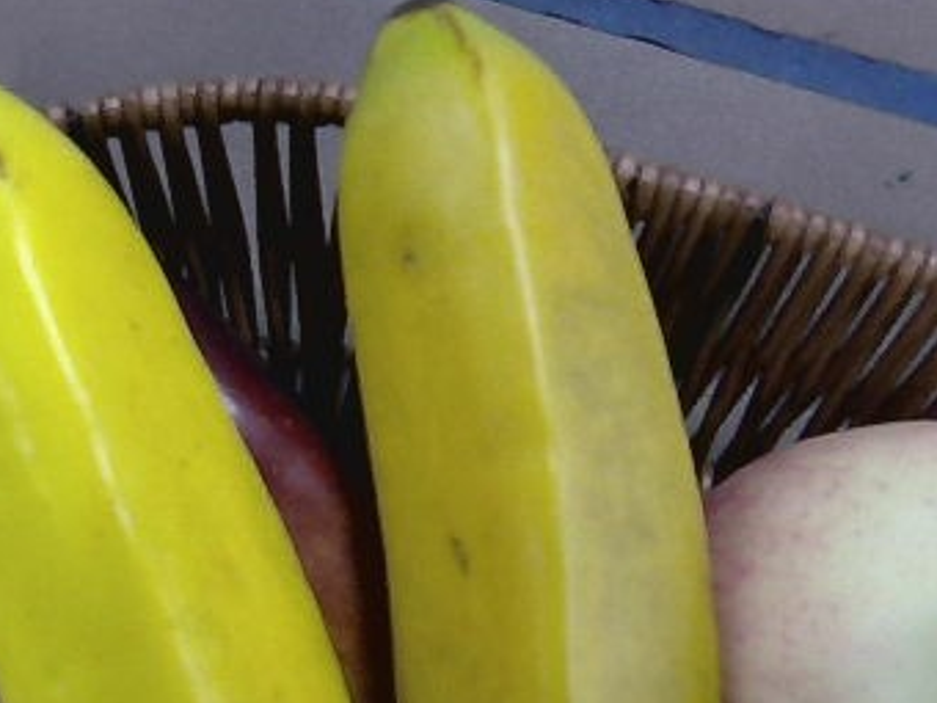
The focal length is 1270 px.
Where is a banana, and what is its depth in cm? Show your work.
Position in the image: (538, 492)
Opposite edges: (388, 586), (707, 561)
Size in pixels = √((707 - 388)² + (586 - 561)²) = 320 px
Physical size ≈ 3.7 cm
Distance from the camera = focal length · physical size / size in pixels = 1270 · 3.7 / 320 = 14.7 cm
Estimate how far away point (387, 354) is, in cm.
15.1
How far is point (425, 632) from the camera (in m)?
0.14
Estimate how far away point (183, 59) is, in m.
0.25
